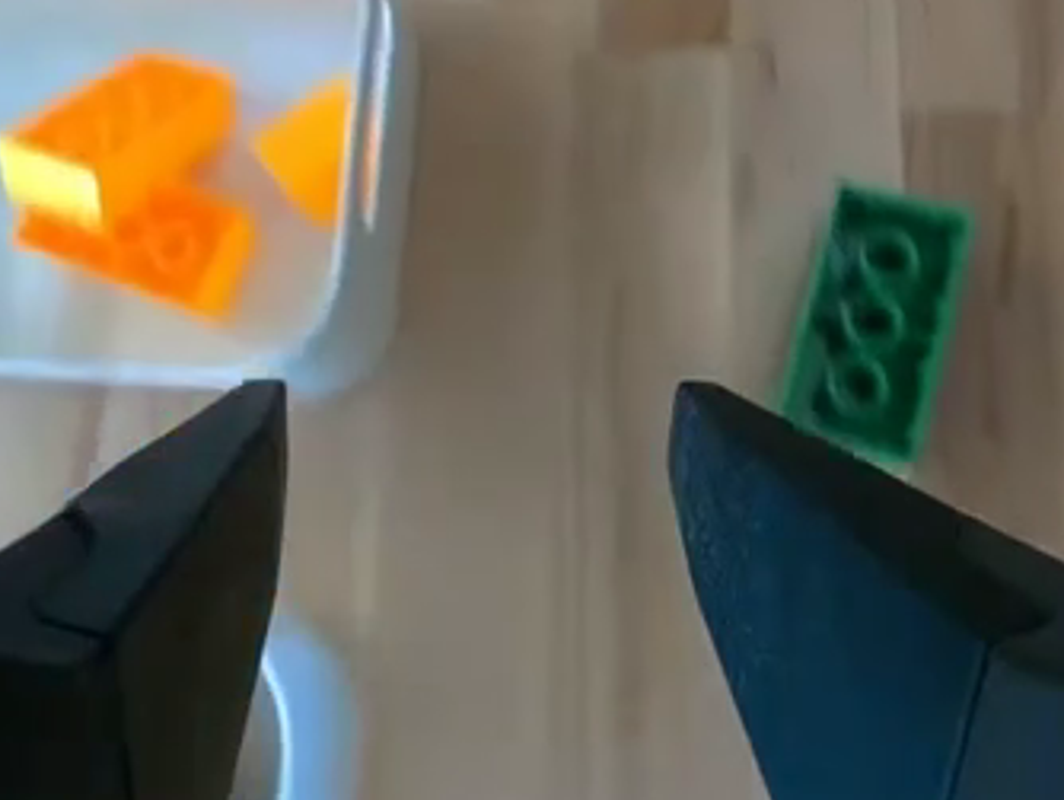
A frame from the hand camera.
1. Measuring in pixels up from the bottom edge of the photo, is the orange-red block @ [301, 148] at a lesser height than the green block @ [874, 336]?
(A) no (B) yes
A
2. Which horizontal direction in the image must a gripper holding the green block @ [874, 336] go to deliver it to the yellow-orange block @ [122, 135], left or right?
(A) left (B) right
A
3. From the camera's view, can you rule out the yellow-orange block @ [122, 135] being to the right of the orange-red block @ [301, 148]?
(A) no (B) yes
B
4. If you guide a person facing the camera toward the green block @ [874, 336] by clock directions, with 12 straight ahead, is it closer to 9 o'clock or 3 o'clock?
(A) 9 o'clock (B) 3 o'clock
A
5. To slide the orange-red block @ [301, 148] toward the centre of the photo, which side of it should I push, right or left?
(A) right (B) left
B
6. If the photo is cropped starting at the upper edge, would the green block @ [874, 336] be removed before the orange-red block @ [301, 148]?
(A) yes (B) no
B
